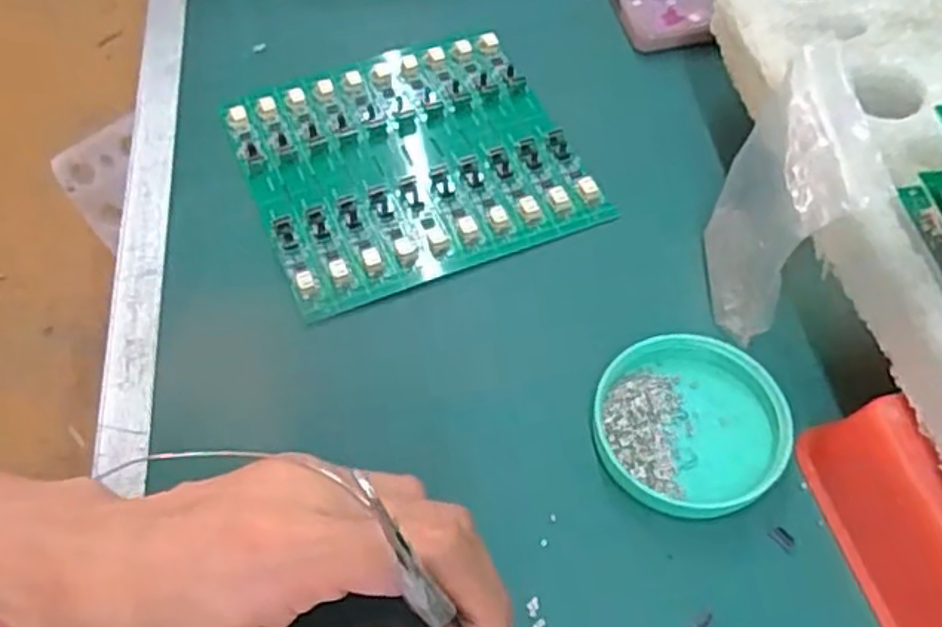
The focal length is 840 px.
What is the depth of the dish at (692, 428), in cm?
29.7
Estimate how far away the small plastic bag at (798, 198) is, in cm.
29.7
